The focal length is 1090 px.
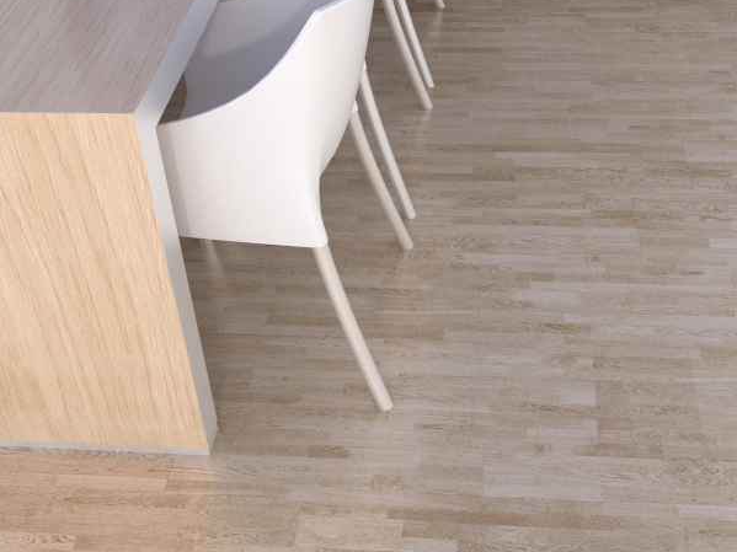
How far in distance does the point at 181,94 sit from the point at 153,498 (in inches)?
55.1

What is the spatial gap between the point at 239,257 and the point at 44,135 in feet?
2.91

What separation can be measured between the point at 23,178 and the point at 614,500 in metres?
1.09

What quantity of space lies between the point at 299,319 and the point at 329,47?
2.47 ft

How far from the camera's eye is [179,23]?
5.66 feet

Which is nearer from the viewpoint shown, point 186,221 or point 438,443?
point 186,221

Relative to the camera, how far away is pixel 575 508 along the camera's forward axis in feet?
6.04

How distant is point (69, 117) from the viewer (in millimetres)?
1536

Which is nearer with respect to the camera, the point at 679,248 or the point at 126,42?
the point at 126,42

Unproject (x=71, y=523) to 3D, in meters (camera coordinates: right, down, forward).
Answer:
(-0.51, 0.42, 1.88)

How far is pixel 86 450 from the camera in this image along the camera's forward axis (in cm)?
201

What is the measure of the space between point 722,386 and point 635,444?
0.23 meters

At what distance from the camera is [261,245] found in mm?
2446

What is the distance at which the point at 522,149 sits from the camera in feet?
8.79

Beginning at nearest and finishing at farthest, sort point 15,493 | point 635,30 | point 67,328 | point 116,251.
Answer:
point 116,251
point 67,328
point 15,493
point 635,30

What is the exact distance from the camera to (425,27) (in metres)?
3.21

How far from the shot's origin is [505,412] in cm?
202

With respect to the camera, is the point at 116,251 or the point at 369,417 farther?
the point at 369,417

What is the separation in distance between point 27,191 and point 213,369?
0.64 metres

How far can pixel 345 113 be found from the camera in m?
1.82

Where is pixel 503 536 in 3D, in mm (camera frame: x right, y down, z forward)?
(223, 428, 1806)

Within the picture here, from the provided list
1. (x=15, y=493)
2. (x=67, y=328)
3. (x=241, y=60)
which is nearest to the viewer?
(x=67, y=328)

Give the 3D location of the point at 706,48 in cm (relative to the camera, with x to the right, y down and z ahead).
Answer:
(94, -64, 301)
